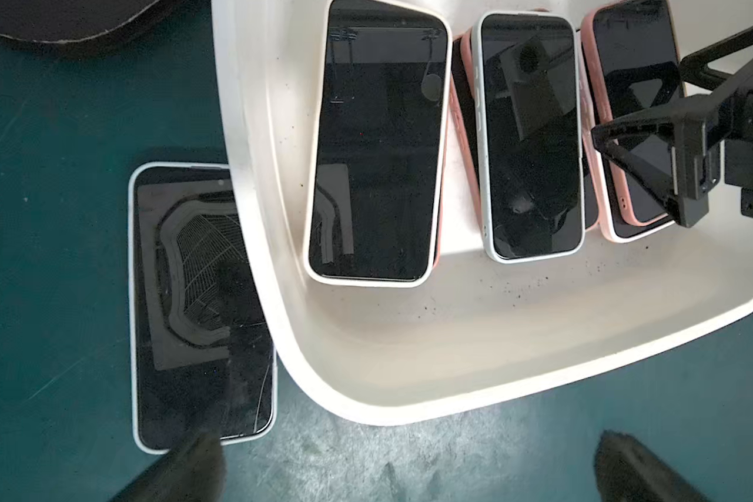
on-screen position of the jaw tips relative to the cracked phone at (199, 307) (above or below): below
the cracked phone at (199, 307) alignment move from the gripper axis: left by 11.9 cm, down by 4.8 cm
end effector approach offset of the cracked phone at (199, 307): 11.9 cm
